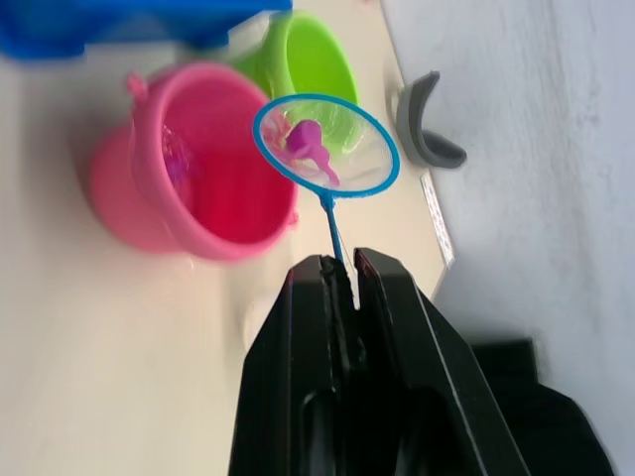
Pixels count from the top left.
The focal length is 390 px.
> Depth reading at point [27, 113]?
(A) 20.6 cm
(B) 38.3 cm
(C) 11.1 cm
A
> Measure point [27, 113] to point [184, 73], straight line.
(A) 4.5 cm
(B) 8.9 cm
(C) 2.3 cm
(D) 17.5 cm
B
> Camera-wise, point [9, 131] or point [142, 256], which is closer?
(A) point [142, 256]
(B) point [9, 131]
B
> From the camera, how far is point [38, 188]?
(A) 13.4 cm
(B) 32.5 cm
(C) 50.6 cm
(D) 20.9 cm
D
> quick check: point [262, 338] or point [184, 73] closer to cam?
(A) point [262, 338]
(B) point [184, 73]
A
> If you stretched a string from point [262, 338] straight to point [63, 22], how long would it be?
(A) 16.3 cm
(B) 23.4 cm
B
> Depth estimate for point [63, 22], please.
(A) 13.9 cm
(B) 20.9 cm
B
